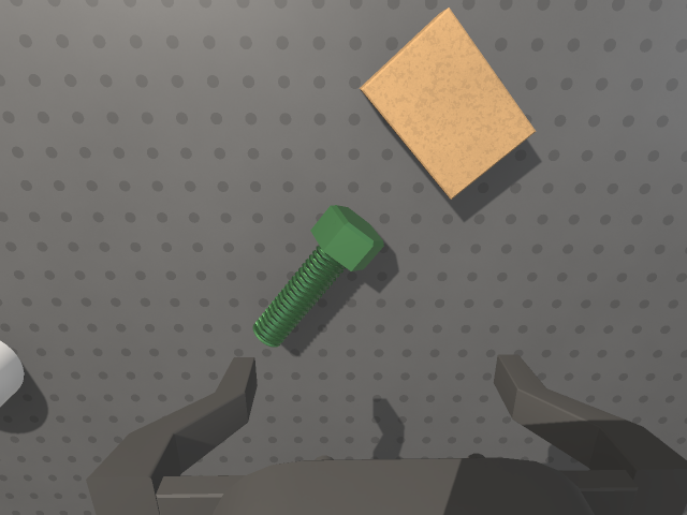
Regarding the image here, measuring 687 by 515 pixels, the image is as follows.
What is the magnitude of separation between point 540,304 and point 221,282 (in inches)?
7.49

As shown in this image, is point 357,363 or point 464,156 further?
point 357,363

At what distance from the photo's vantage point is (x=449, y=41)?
195 mm

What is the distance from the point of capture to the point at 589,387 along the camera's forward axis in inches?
11.53

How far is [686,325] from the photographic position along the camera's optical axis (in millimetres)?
276

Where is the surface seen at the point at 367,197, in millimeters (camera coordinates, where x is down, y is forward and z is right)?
(-32, 245, 13)

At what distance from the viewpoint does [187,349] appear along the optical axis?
0.921ft

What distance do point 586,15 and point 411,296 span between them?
0.17 meters

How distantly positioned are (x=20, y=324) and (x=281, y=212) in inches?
6.96

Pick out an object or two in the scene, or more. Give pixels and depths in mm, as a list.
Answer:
- bolt (319,271): 236 mm
- box (448,104): 205 mm

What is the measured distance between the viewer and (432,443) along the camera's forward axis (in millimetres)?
310

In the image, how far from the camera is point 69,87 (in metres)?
0.22

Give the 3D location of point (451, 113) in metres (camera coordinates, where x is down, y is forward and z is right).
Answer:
(-0.066, 0.207, 0.050)

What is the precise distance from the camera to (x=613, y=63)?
221 millimetres

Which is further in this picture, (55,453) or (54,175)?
(55,453)

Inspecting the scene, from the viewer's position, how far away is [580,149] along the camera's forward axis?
236 mm

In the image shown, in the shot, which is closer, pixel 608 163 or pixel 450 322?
pixel 608 163

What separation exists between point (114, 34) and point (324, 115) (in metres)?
0.11
